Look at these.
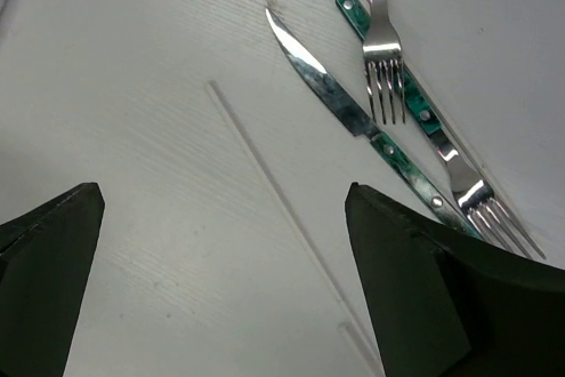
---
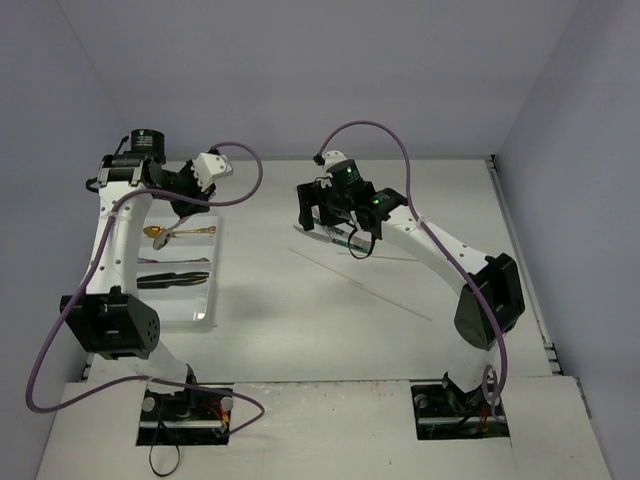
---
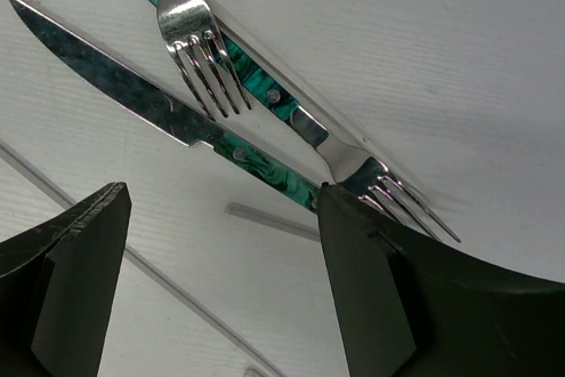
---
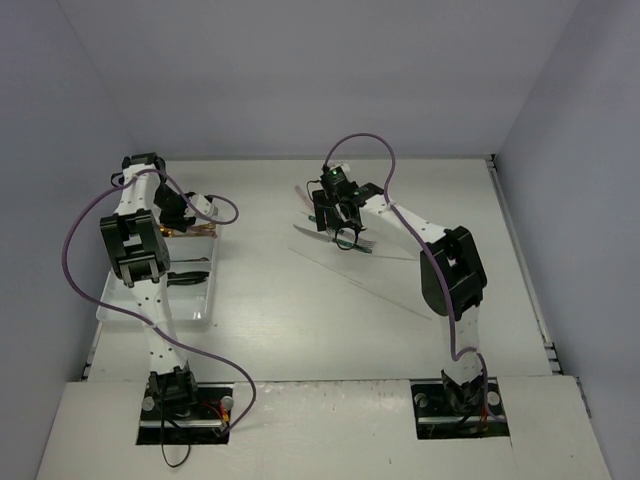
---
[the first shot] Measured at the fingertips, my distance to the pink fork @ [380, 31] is 21 centimetres.
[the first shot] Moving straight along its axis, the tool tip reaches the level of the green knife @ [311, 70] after 16 centimetres.
